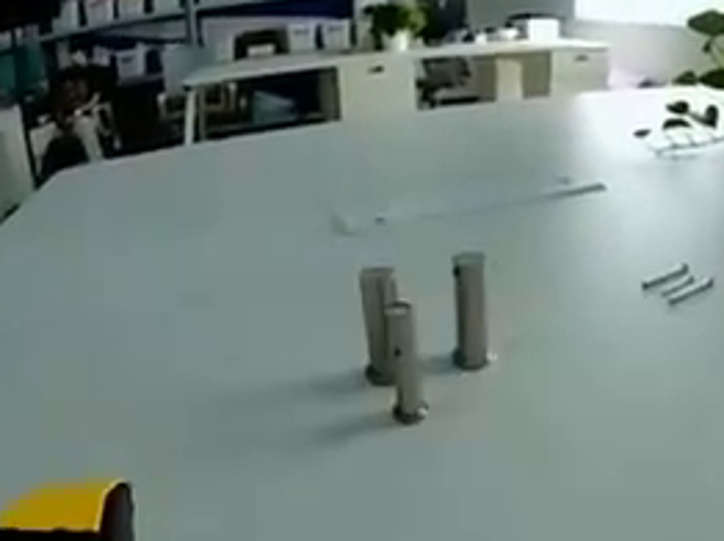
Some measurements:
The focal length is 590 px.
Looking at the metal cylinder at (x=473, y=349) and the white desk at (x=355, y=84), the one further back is the white desk.
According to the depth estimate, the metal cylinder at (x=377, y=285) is 296mm from the camera.
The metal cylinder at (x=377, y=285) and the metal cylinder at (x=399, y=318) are 24mm apart.
